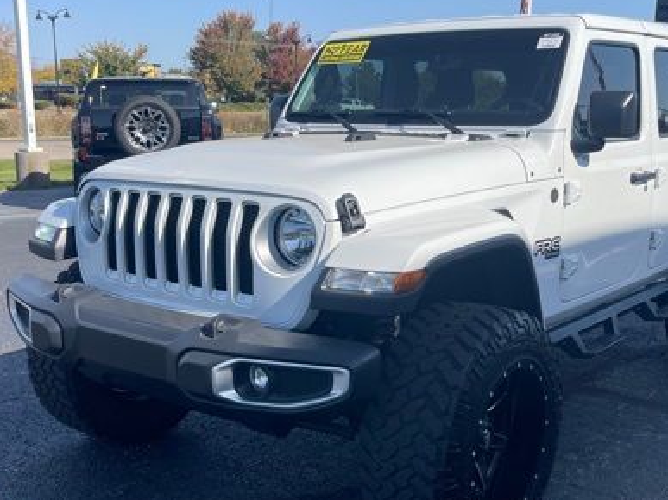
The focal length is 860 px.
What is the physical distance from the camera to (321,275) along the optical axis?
8.62 feet

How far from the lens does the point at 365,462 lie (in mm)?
2652

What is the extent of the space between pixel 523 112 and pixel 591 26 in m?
0.58

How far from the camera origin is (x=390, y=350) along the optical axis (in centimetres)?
274

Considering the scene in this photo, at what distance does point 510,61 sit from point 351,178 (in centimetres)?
139

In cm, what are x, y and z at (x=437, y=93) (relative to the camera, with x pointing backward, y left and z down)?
(-405, -48, -72)

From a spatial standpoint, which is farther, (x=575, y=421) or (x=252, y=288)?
(x=575, y=421)

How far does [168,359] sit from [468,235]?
103cm

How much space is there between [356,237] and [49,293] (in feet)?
4.10

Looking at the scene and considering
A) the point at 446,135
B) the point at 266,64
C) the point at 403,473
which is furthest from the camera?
the point at 266,64

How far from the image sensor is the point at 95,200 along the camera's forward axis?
3438 mm

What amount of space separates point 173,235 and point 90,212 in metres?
0.56

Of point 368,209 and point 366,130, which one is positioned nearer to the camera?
point 368,209

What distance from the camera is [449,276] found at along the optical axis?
3075mm

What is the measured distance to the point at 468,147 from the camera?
136 inches

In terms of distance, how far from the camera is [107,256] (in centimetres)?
330

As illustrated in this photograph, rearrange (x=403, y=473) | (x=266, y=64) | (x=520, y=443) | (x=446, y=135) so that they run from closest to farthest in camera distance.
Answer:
(x=403, y=473) < (x=520, y=443) < (x=446, y=135) < (x=266, y=64)

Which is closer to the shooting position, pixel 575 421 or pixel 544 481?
pixel 544 481

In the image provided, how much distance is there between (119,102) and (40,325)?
389 inches

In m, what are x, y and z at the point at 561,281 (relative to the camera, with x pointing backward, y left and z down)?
(-3.70, -0.99, 0.14)

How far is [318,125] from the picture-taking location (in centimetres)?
429

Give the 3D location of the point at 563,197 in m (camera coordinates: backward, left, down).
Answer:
(-3.63, -0.97, -0.22)

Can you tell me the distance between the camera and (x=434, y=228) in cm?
282
